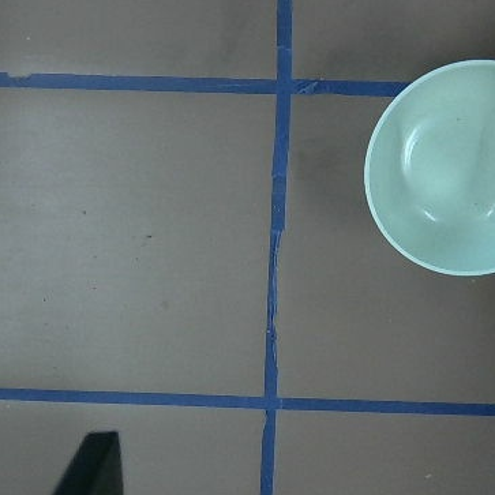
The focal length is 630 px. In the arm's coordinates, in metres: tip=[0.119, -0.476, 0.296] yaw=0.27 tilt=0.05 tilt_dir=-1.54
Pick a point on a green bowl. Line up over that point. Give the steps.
Green bowl: pixel (473, 165)
Spot straight below the gripper: (287, 233)
Offset right in the image ≈ 0.131 m
Offset up in the image ≈ 0.046 m
Image right, in the arm's axes = (cos(yaw), sin(yaw)) = (cos(0.27), sin(0.27)) = (0.964, 0.267)
Image up, in the arm's axes = (-sin(yaw), cos(yaw)) = (-0.267, 0.964)
Move = offset right × image right + offset up × image up = 0.131 × (0.964, 0.267) + 0.046 × (-0.267, 0.964) = (0.114, 0.079) m
Target = tip + move = (0.119, -0.476) + (0.114, 0.079) = (0.233, -0.397) m
Distance to move = √(0.114² + 0.079²) = 0.139 m
Lined up before moving (within 0.02 m)? 0.139 ≥ 0.02, so no
